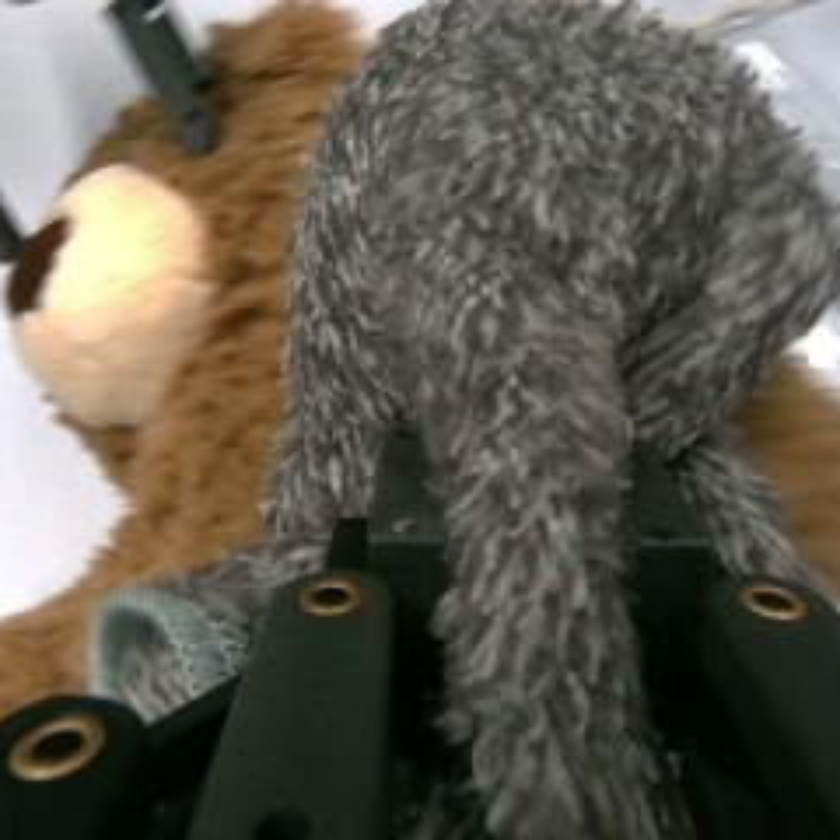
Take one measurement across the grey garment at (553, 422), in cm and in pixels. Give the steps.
Actual span ≈ 6.5 cm
Endpoints: (289, 393), (738, 443)
Span in the image = √((738 - 289)² + (443 - 393)²) = 452 px
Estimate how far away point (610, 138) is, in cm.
9.0
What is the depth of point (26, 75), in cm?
35.3
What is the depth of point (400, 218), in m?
0.09
